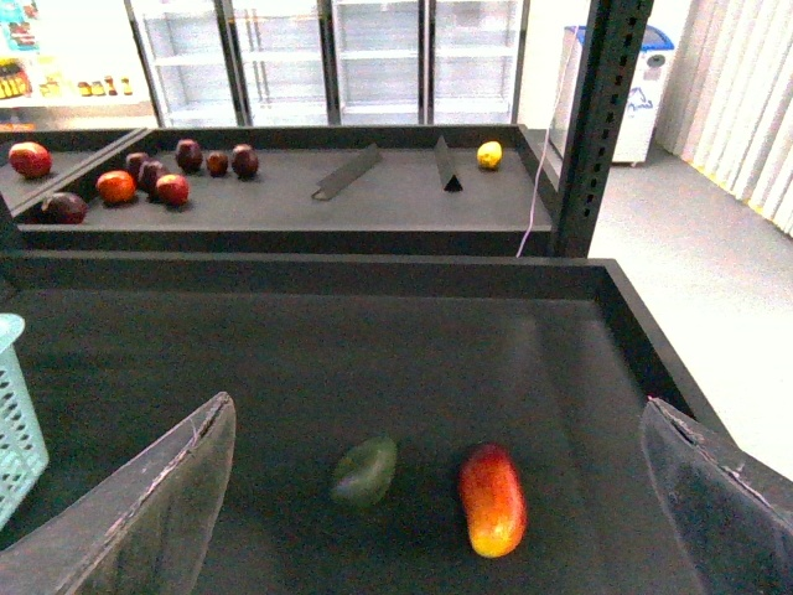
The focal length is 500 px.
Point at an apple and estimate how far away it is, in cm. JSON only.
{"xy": [29, 158], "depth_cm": 138.4}
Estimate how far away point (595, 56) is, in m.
0.69
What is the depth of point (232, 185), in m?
1.33
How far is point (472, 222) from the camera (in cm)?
110.6
